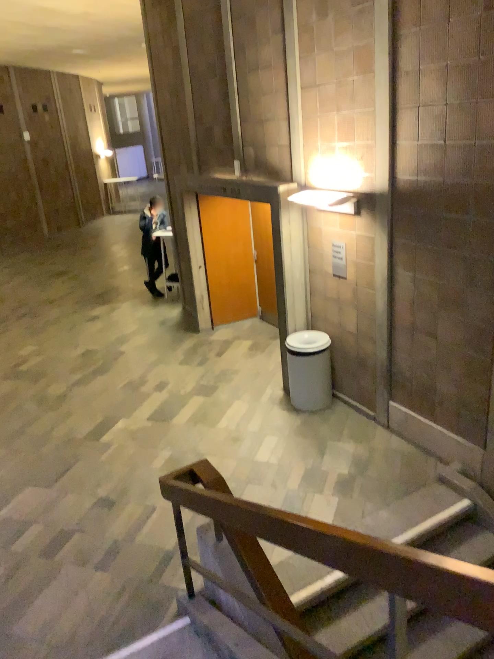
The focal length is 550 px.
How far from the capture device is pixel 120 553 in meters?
3.98

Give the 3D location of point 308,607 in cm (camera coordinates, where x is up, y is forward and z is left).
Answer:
(-170, 326, -38)

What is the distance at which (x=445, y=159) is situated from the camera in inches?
153

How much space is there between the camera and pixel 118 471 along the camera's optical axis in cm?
492

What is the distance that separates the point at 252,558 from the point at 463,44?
3371 millimetres

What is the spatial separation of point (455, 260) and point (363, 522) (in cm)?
208

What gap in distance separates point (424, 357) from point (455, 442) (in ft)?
2.38

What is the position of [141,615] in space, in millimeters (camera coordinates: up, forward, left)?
(-1841, 3438, 656)

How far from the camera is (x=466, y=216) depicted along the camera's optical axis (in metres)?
3.86

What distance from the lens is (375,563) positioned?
1.38 metres

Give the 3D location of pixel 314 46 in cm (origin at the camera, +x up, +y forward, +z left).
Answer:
(236, 468, -58)

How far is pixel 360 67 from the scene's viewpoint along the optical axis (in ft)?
14.4

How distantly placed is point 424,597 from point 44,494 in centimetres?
418

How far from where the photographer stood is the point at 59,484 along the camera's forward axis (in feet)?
15.9

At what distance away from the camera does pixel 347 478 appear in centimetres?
459

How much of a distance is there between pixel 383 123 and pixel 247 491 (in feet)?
10.3

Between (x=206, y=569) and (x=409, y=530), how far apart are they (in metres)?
1.60

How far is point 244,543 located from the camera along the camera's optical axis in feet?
8.57
